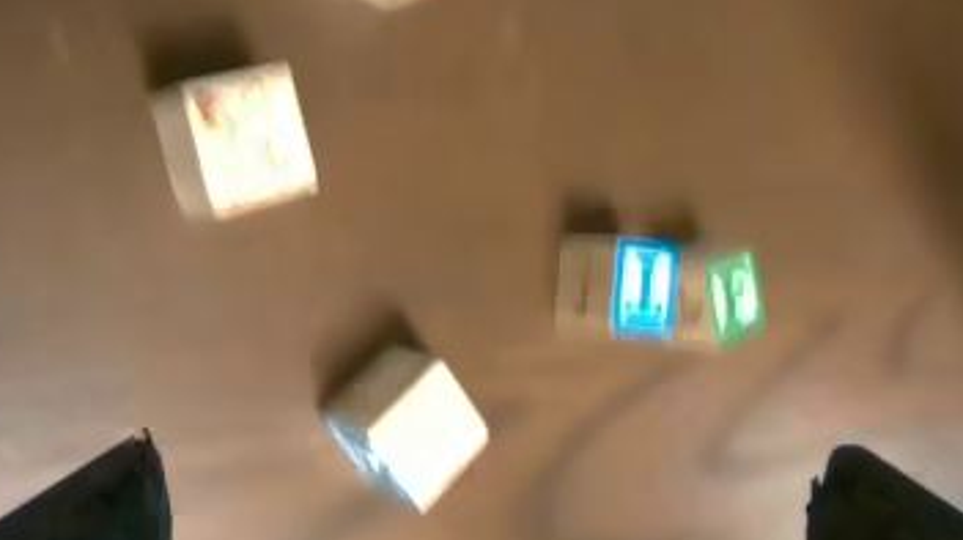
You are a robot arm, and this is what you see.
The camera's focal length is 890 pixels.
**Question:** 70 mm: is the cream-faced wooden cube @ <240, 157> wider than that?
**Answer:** Nope

